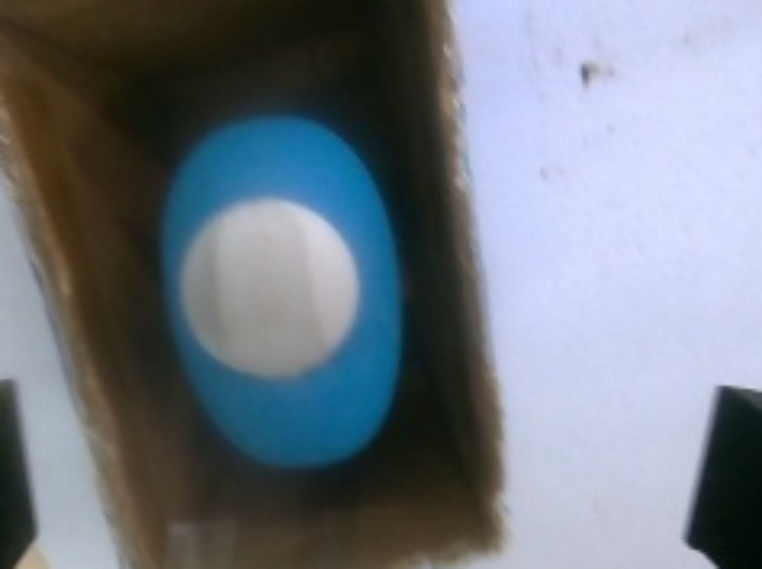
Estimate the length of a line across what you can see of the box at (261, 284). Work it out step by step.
Actual size: about 9.8 cm
Edge pixels: (53, 311), (474, 258)
Apparent size = sqrt((474 - 53)^2 + (311 - 258)^2) = 424 px
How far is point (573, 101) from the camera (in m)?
0.290
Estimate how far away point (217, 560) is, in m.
0.187
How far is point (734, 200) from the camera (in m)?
0.296
